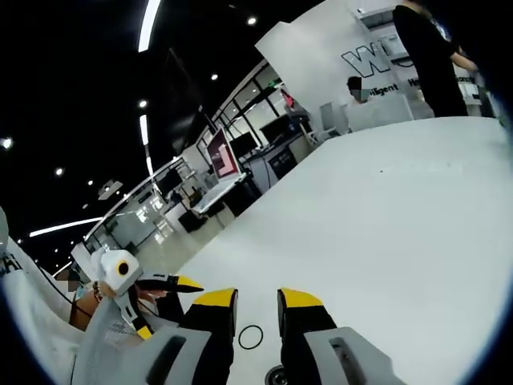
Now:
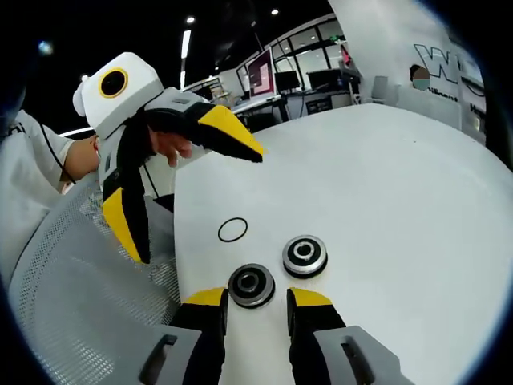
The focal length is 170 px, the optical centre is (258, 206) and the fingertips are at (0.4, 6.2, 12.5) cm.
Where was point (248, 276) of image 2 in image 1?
[278, 375]
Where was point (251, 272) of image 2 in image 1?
[280, 372]
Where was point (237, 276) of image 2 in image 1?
[270, 376]
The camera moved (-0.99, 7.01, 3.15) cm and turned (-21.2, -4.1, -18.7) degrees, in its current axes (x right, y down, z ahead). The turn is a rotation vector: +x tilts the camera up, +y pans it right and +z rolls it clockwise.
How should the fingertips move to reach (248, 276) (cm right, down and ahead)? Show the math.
Match in image 1: (278, 375)
Lens distortion: too large to triangulate
Depth by eye ≈ 14.5 cm
Right of the camera ≈ -0.9 cm
Down from the camera ≈ 6.3 cm
Offset = (right, down, depth) - fingertips = (-0.9, 6.3, 14.5) - (0.4, 6.2, 12.5) = (-1.3, 0.1, 2.0) cm
Would the fingertips close on that exact spot? no
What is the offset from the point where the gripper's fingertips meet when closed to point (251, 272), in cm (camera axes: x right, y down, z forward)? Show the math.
Match in image 1: (280, 372)
Lens distortion: too large to triangulate
Depth by eye ≈ 14.8 cm
Right of the camera ≈ -0.6 cm
Down from the camera ≈ 6.1 cm
Offset = (right, down, depth) - fingertips = (-0.6, 6.1, 14.8) - (0.4, 6.2, 12.5) = (-1.0, -0.1, 2.3) cm
Would the fingertips close on that exact spot? no
